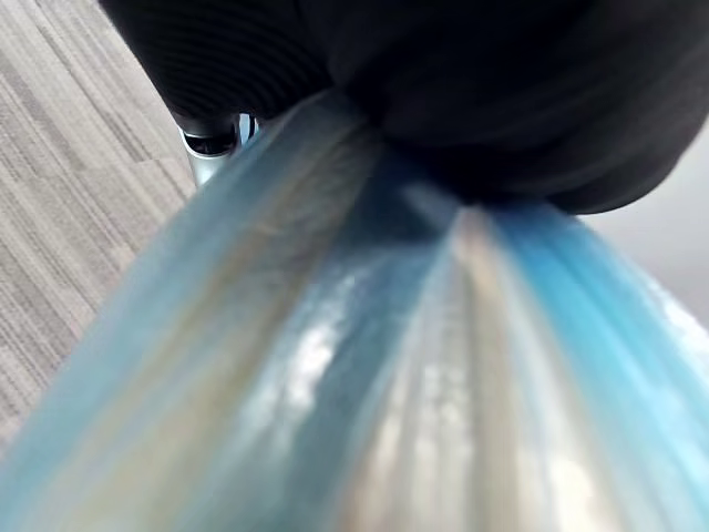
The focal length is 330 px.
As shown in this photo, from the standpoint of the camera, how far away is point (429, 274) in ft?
0.200

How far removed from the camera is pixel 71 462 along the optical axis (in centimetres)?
7.9

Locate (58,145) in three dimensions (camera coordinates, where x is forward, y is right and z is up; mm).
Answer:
(636, -582, 247)

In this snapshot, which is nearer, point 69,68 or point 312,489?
point 312,489

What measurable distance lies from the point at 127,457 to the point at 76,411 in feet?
0.086

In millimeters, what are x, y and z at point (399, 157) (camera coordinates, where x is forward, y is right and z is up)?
(65, 7, 23)

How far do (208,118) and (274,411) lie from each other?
0.062 m

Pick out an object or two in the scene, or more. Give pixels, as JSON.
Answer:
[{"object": "stretched blue film", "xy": [332, 376]}]

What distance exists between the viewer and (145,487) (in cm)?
6.9

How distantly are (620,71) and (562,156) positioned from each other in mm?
12

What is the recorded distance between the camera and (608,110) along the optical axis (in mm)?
42

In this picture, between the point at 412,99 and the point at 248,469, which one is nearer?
the point at 412,99

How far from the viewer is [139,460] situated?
0.072 m

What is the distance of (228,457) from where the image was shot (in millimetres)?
69

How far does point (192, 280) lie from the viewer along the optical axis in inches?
2.63

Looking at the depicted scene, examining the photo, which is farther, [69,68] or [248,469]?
[69,68]

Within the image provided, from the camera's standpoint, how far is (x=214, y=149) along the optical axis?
0.259 feet

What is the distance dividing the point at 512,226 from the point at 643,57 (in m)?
0.031
